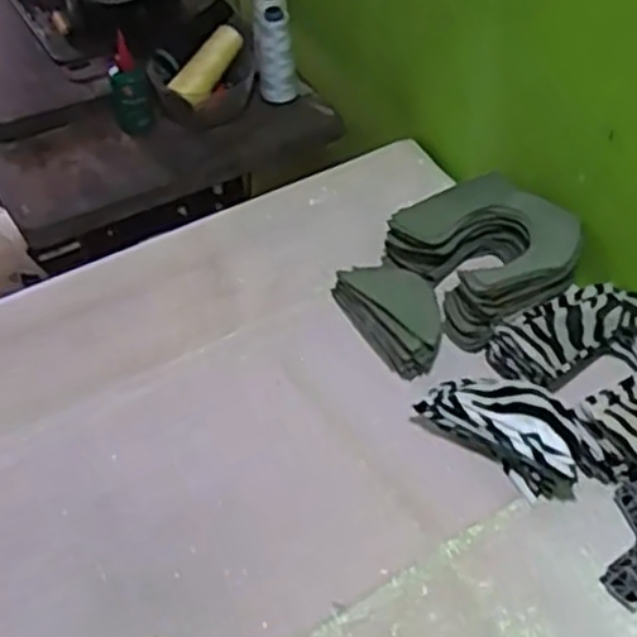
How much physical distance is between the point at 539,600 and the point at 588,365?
227mm

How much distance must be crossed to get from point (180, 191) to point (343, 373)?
33.9cm

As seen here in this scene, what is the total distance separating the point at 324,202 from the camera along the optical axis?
3.040 feet

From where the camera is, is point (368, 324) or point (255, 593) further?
point (368, 324)

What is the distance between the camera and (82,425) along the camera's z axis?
2.460 ft

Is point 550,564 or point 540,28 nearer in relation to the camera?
point 550,564

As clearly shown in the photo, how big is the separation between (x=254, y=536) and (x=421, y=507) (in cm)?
13.0

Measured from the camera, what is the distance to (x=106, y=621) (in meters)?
0.629

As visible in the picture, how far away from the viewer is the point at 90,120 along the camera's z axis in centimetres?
106.2

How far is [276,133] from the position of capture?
41.50 inches

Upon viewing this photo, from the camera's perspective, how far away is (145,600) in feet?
2.097

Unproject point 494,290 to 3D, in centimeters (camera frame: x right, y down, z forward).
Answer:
(15.4, -2.5, 76.3)

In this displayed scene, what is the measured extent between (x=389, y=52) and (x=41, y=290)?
48.5 centimetres

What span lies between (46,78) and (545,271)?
71.3 cm

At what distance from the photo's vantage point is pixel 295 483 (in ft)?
2.299

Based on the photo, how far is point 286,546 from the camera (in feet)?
2.179

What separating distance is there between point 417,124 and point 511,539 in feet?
1.751

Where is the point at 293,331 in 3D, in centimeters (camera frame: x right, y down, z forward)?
(-2.2, 1.2, 80.3)

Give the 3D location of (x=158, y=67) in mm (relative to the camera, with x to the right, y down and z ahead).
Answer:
(-190, -299, 1037)

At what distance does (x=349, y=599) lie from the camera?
0.634 m

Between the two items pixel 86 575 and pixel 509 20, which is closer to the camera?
pixel 86 575
